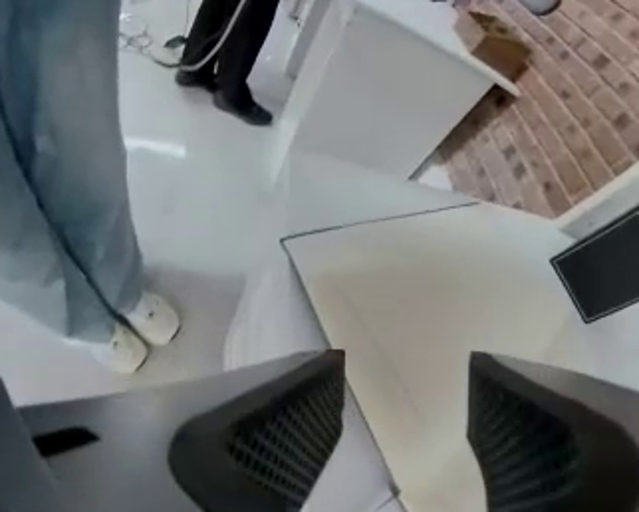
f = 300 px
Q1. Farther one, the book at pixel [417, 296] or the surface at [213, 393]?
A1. the book at pixel [417, 296]

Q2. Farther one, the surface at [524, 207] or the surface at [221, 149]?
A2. the surface at [221, 149]

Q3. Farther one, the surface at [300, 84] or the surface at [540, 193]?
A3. the surface at [300, 84]

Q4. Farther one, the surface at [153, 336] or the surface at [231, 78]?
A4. the surface at [231, 78]

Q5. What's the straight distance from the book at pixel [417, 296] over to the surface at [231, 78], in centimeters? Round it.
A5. 109 centimeters

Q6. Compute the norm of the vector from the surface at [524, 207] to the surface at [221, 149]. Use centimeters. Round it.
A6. 98 centimeters

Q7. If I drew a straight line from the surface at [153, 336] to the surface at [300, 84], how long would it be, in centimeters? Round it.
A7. 82 centimeters

